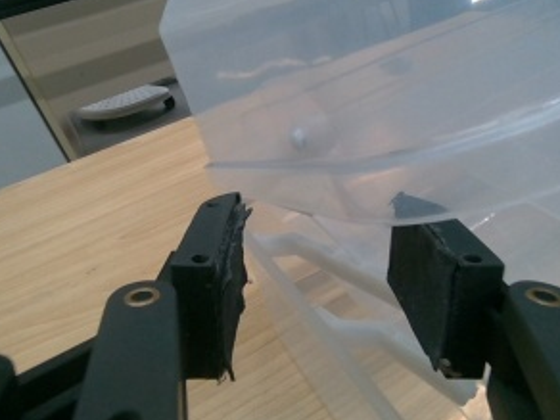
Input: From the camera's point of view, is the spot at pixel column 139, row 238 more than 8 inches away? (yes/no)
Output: Yes.
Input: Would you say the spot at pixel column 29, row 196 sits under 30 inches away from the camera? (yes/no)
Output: Yes.
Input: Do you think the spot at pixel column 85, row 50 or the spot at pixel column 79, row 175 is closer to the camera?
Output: The spot at pixel column 79, row 175.
